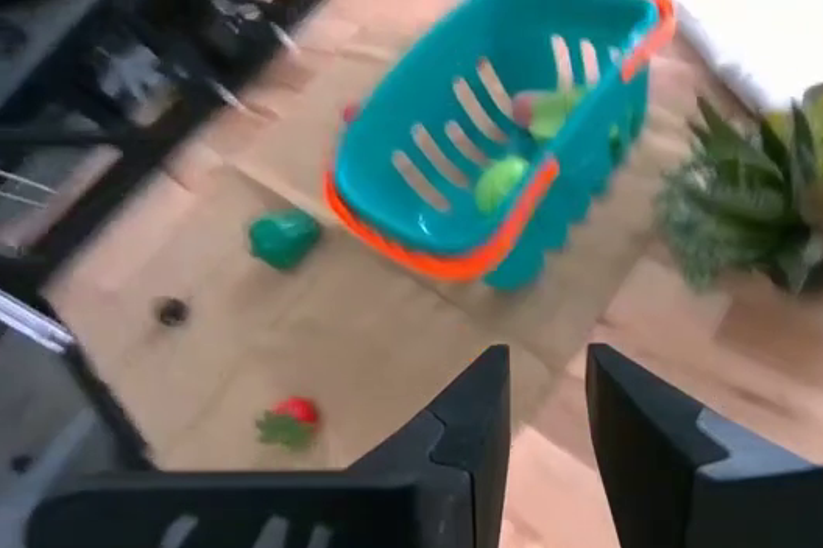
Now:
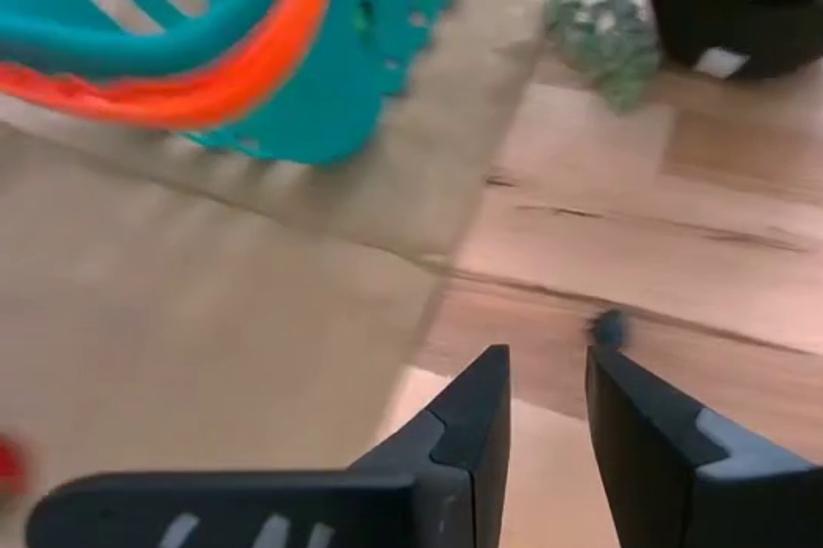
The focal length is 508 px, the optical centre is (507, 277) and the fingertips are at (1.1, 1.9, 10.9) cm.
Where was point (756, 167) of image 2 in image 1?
[781, 351]
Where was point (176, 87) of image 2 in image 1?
[444, 262]
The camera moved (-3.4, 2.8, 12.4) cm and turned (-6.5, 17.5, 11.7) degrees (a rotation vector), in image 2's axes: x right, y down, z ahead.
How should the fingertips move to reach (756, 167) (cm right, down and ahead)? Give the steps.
Match in image 1: (781, 351)
Lens distortion: small
Without the rotation = (781, 351) rotated by (6.5, -17.5, -11.7) degrees = (607, 252)
Disparity in x = 607 - 756 = -149 px
Pixels from centre = 607 - 507 = 100 px
Depth = (focal length * move right - pixels from centre * move ahead) / disparity = (508 * (-3.4) - 100 * 12.4) / (-149) = (-1727.2 - 1240) / (-149) = -2967.2 / (-149) = 19.9 cm
Right of the camera = (x - centre x) * depth / focal length = (756 - 507) * 19.9 / 508 = 9.8 cm
Down from the camera = (y - centre y) * depth / focal length = (167 - 277) * 19.9 / 508 = -4.3 cm
From the fingertips = (right, down, depth) - fingertips = (9.8, -4.3, 19.9) - (1.1, 1.9, 10.9) = (8.7, -6.2, 9.0) cm
If I closed now, would that point be between the fingertips? no
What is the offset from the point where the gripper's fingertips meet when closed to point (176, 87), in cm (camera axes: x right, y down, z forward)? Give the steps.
Match in image 1: (444, 262)
Lens distortion: small
Without the rotation = (444, 262) rotated by (6.5, -17.5, -11.7) degrees = (266, 231)
Disparity in y = 231 - 87 = 144 px
Pixels from centre = 231 - 277 = -46 px
Depth = (focal length * move down - pixels from centre * move ahead) / disparity = (508 * 2.8 - (-46) * 12.4) / 144 = (1422.4 - (-570.4)) / 144 = 1992.8 / 144 = 13.8 cm
Right of the camera = (x - centre x) * depth / focal length = (176 - 507) * 13.8 / 508 = -9.0 cm
Down from the camera = (y - centre y) * depth / focal length = (87 - 277) * 13.8 / 508 = -5.2 cm
From the fingertips = (right, down, depth) - fingertips = (-9.0, -5.2, 13.8) - (1.1, 1.9, 10.9) = (-10.1, -7.1, 2.9) cm
If I closed now, would that point be between the fingertips? no
